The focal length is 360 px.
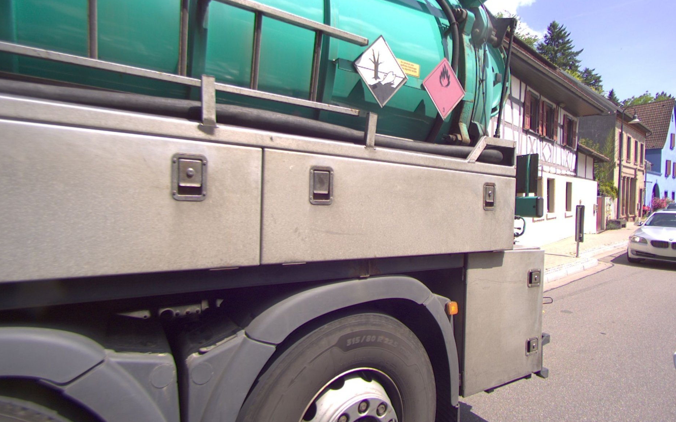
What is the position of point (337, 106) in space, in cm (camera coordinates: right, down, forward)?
(0, -48, 171)

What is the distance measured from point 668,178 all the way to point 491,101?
51.2 metres

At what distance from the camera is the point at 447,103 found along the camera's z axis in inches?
88.6

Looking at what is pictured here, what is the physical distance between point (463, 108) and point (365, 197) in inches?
49.3

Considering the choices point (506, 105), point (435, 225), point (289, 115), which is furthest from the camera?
point (506, 105)

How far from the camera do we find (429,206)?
5.22 feet

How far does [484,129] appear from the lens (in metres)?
2.40

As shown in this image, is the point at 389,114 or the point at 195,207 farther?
the point at 389,114

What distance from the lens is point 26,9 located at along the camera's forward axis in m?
1.21

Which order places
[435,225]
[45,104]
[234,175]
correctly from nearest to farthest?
1. [45,104]
2. [234,175]
3. [435,225]

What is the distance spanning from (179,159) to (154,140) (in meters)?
0.10

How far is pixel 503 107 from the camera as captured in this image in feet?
7.99

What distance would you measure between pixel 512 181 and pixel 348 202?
122 cm

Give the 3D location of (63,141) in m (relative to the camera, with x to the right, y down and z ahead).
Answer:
(-0.83, -0.20, 1.09)

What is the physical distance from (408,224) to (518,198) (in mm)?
906

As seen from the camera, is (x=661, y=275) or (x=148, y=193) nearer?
(x=148, y=193)

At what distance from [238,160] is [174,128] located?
0.47 m

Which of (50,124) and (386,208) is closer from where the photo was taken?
(50,124)

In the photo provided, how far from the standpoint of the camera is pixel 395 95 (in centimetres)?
197

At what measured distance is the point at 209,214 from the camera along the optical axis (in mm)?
1293

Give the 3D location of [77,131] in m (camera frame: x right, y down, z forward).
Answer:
(-0.80, -0.24, 1.11)

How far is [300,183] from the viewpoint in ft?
5.02

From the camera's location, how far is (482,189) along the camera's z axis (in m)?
1.79
